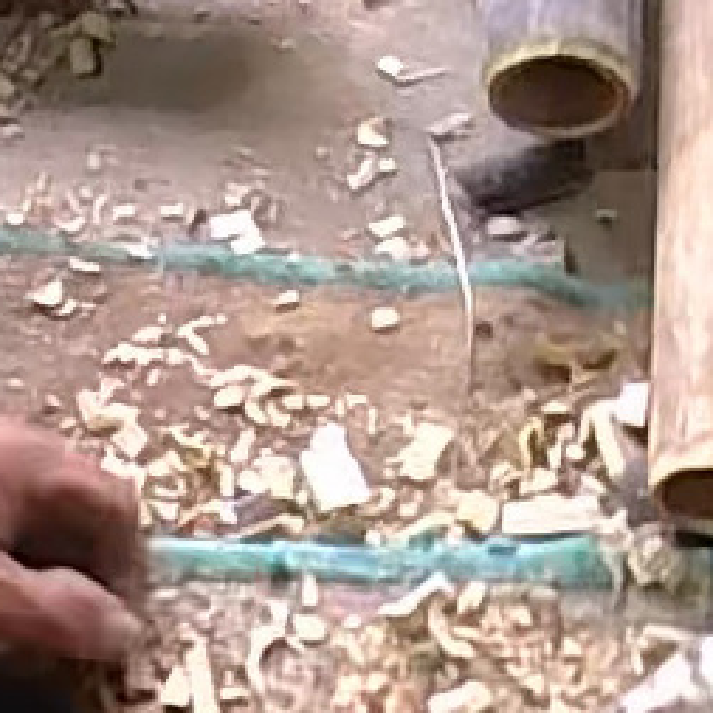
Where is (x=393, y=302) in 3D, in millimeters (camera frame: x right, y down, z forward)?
(15, -22, 637)

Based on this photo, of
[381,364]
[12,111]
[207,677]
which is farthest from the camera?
[12,111]

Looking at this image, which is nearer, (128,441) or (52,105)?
(128,441)

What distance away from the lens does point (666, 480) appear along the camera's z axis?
54.8 cm

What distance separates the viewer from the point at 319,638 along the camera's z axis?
56.8 cm

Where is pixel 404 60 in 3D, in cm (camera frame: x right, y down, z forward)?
(2.2, -13.4, 70.3)

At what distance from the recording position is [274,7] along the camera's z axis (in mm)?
722

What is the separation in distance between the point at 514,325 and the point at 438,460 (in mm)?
63

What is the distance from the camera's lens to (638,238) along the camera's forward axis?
2.182 ft

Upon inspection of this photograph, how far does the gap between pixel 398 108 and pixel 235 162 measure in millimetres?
77

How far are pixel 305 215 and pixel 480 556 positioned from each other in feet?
0.559

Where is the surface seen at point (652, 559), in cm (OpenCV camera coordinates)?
(10.5, 7.1, 57.3)

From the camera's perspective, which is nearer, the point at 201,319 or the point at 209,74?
the point at 201,319

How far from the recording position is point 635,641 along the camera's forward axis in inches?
22.17

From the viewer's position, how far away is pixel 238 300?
2.104ft

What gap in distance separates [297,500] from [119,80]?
0.229 metres

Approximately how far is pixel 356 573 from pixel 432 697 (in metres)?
0.052

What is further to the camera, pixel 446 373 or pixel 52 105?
pixel 52 105

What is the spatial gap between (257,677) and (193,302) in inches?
6.20

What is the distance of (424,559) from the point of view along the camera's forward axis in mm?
582

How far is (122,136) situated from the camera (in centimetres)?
69.0

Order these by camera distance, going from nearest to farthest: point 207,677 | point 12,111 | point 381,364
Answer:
1. point 207,677
2. point 381,364
3. point 12,111

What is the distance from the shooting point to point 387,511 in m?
0.592
